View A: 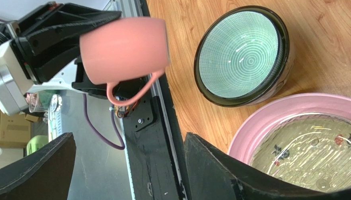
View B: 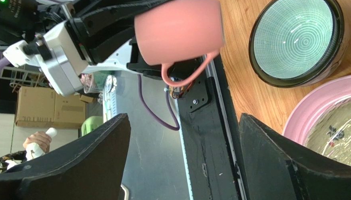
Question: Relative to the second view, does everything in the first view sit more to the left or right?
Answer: Left

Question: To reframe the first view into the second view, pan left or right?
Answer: Left

